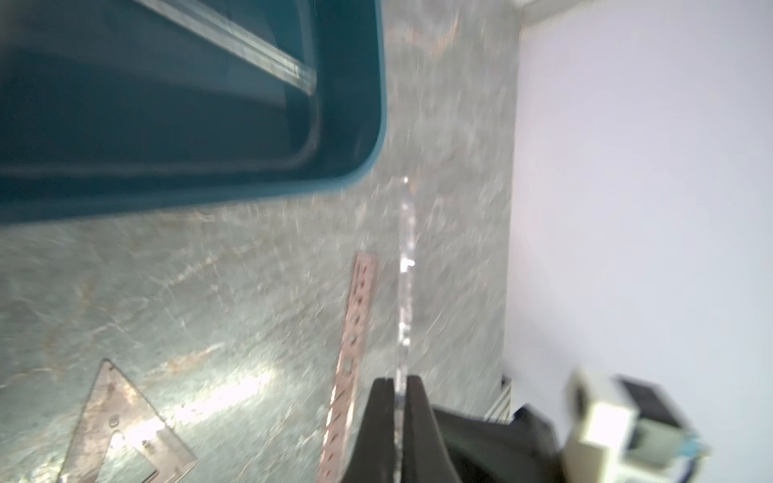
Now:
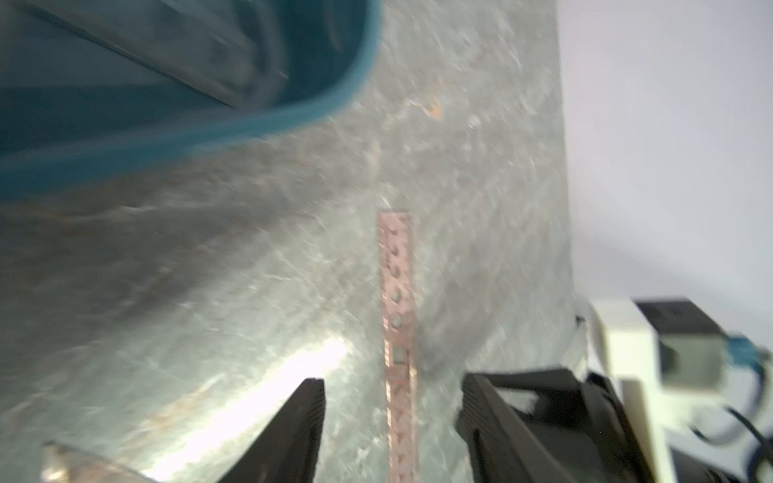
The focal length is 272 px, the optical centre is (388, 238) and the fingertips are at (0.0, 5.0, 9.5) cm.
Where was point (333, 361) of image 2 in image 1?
[299, 357]
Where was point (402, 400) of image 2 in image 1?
[342, 404]
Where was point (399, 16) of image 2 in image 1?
[398, 124]
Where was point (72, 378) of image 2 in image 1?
[134, 319]
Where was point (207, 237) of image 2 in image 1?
[240, 245]
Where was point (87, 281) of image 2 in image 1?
[163, 257]
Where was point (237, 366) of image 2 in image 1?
[233, 341]
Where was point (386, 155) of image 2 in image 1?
[370, 214]
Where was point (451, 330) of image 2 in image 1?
[392, 357]
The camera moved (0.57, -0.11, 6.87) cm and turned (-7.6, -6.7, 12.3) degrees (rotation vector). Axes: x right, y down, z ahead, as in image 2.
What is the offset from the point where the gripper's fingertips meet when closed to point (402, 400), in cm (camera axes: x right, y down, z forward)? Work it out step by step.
Match in image 1: (342, 404)
Lens distortion: small
Corrected for the turn = (342, 404) rotated by (7.6, 6.7, -12.3) degrees = (406, 360)
Disparity in y = 360 - 400 = -40 px
Pixels from centre = 360 - 238 = 122 px
Depth = (focal length · move down - pixels from centre · move ahead) / disparity = (272 · (-0.11) - 122 · 6.87) / (-40) = (-29.92 - 838.14) / (-40) = -868.06 / (-40) = 21.7 cm
Right of the camera ≈ 1.0 cm
Down from the camera ≈ 12.1 cm
From the fingertips = (right, down, depth) - fingertips = (1.0, 12.1, 21.7) - (0.0, 5.0, 9.5) = (1.0, 7.1, 12.2) cm
Would closing now pinch that exact spot? no
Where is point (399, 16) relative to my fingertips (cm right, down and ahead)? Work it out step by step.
Match in image 1: (398, 124)
Lens distortion: small
Corrected for the turn = (398, 124) rotated by (7.6, 6.7, -12.3) degrees = (401, 75)
Disparity in y = 75 - 16 = 59 px
Pixels from centre = 75 - 238 = -163 px
Depth = (focal length · move down - pixels from centre · move ahead) / disparity = (272 · (-0.11) - (-163) · 6.87) / 59 = (-29.92 - (-1119.81)) / 59 = 1089.89 / 59 = 18.5 cm
Right of the camera ≈ 0.7 cm
Down from the camera ≈ -14.1 cm
From the fingertips = (right, down, depth) - fingertips = (0.7, -14.1, 18.5) - (0.0, 5.0, 9.5) = (0.7, -19.1, 9.0) cm
Would closing now pinch that exact spot? no
